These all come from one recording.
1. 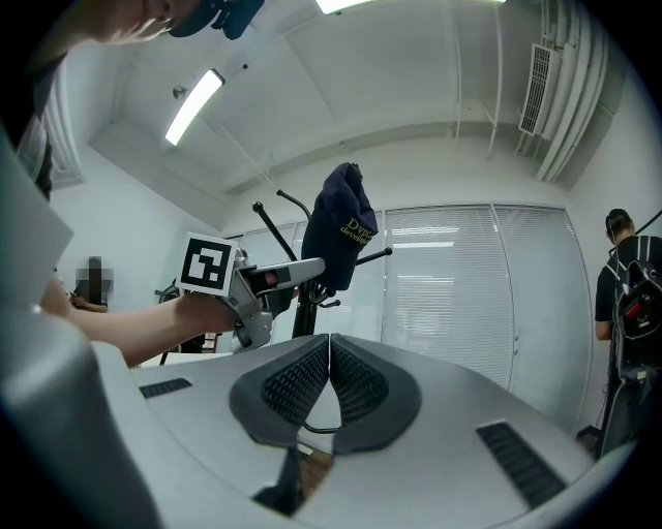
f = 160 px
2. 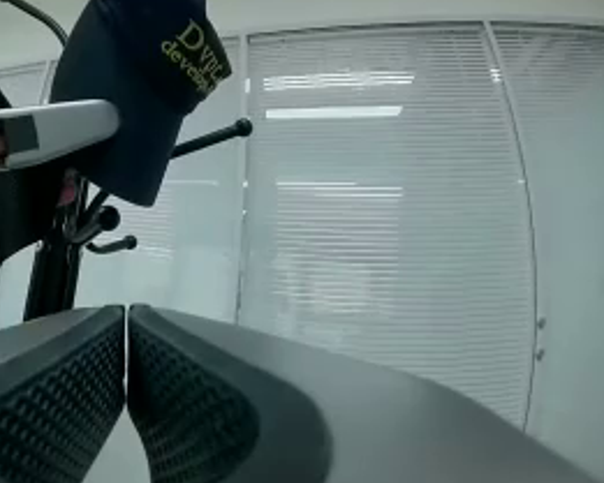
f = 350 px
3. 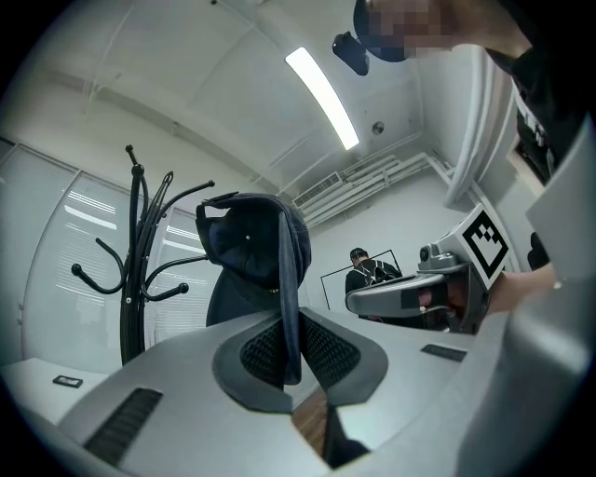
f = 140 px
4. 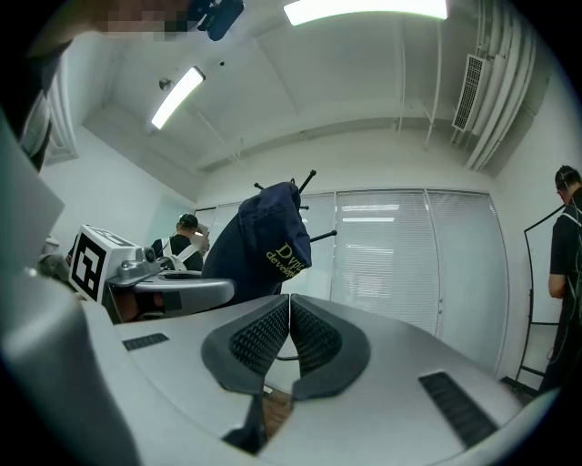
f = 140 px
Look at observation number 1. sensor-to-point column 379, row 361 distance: 0.2 feet
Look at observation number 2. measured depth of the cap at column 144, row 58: 0.6 feet
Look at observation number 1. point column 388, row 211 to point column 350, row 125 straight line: 4.1 feet
